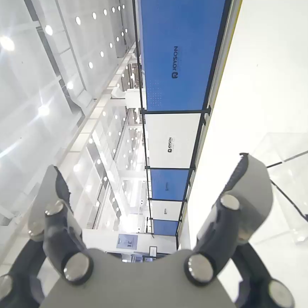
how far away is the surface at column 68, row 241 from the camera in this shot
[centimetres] 6.9 cm
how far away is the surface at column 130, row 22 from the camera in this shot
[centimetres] 722.1 cm
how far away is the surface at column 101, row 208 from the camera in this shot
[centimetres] 514.6 cm
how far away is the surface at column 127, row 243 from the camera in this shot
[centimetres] 434.5 cm
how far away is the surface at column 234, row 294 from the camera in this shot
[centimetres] 34.1 cm
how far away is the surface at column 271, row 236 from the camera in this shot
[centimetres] 21.9 cm
